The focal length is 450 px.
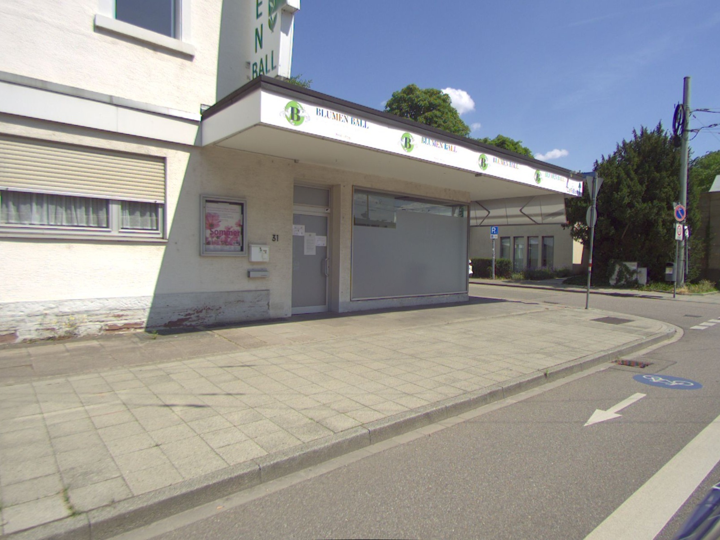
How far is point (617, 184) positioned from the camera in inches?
785

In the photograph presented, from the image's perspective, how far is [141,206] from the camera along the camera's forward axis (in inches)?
287

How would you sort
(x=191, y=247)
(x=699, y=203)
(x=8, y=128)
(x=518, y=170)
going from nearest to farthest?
(x=8, y=128) < (x=191, y=247) < (x=518, y=170) < (x=699, y=203)

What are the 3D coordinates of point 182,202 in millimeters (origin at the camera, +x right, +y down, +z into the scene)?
(-2984, -1101, 7572)

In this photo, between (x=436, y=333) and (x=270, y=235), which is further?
(x=270, y=235)

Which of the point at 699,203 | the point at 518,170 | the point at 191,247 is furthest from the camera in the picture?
the point at 699,203

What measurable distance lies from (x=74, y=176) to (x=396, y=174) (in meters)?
6.47

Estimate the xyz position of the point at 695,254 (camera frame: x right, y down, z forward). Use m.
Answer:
(14.64, -0.67, 19.25)

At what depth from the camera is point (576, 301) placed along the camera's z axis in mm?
14034

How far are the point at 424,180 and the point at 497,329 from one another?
15.0 feet

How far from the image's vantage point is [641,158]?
19.5m

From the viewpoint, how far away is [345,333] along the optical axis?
7.46 meters

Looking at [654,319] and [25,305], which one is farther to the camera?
[654,319]

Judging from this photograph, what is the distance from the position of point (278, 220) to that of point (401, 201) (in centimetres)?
642

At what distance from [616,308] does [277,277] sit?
9.77 meters

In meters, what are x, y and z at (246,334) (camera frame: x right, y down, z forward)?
(-1.78, 0.98, 7.06)

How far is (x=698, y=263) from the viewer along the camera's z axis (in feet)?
65.3

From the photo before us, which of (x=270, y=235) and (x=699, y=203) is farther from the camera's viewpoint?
(x=699, y=203)

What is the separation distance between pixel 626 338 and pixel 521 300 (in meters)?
5.11

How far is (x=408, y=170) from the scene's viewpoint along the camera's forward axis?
9974 mm

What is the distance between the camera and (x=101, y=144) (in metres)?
6.75

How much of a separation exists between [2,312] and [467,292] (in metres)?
12.7

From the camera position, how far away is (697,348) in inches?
299
